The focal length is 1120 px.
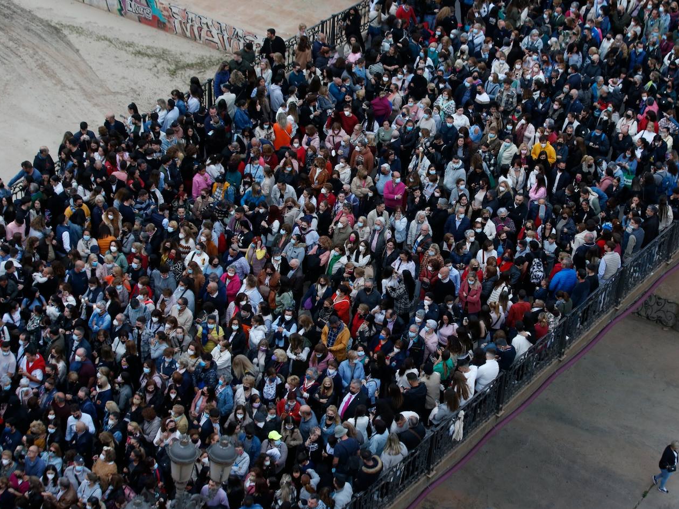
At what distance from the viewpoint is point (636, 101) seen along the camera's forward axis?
24.7 metres

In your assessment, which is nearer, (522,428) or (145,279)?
(145,279)

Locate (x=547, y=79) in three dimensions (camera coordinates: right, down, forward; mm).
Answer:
(4781, -4027, 25733)

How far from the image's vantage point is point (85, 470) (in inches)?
659

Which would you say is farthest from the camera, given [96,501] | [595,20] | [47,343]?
[595,20]

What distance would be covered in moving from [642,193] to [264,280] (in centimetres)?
775

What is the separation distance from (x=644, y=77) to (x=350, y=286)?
996cm

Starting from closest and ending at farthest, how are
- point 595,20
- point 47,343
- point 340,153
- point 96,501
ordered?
point 96,501
point 47,343
point 340,153
point 595,20

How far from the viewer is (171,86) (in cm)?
3156

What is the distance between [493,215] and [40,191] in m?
8.87

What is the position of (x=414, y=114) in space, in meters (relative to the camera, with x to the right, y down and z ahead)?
(1.64, -3.05, 24.45)

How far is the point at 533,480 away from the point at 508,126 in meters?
7.40

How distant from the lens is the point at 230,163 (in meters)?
22.6

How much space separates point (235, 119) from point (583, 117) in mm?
7523

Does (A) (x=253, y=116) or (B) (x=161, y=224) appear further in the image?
(A) (x=253, y=116)

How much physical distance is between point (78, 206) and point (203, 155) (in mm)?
4076

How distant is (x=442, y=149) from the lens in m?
23.4

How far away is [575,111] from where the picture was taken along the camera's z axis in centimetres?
2422

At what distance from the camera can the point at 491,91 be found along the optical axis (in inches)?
995

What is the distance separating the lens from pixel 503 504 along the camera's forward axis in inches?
847

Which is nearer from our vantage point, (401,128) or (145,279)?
(145,279)

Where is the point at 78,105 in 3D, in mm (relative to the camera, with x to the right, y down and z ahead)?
(-7155, -4101, 30736)

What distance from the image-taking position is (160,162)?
904 inches
